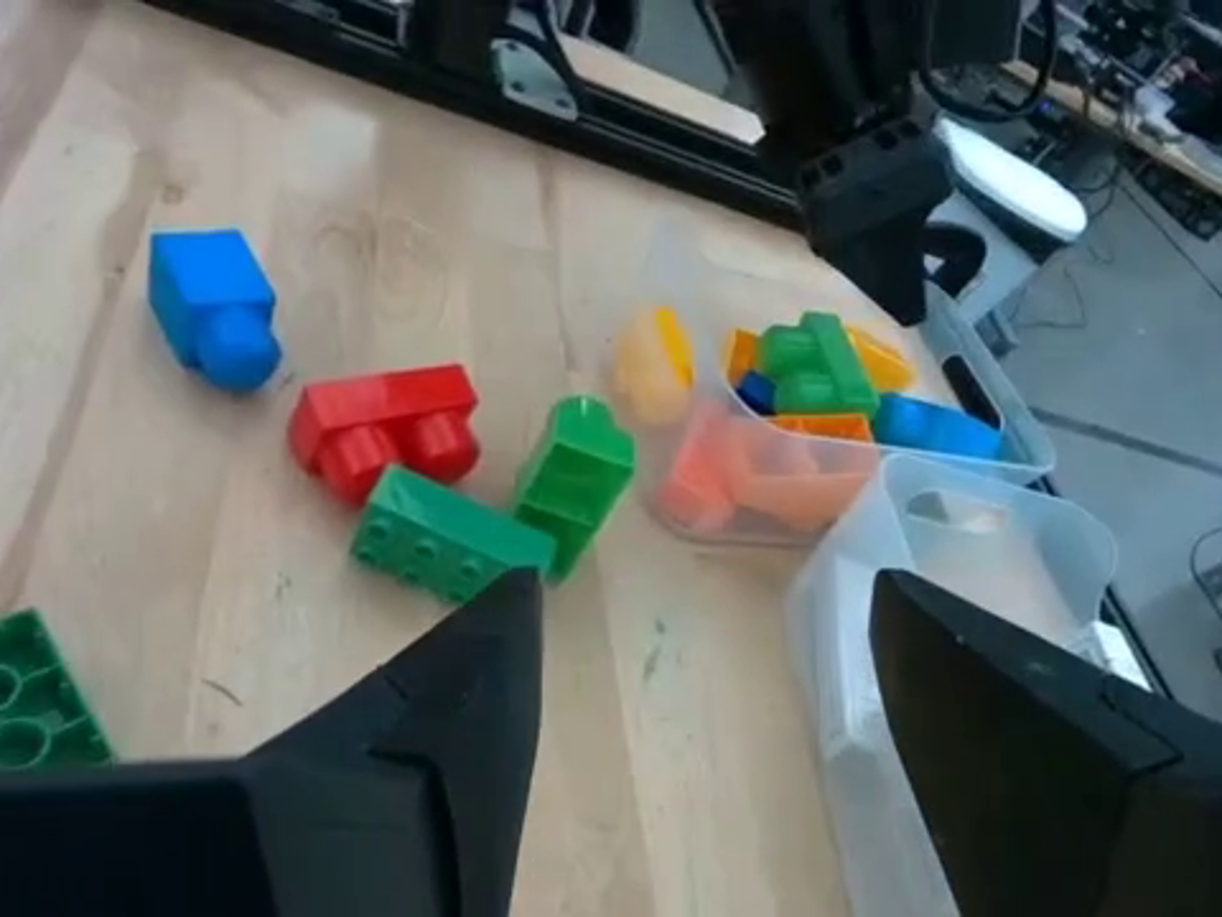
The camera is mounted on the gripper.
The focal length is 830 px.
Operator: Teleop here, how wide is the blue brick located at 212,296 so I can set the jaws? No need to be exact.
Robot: 4 centimeters
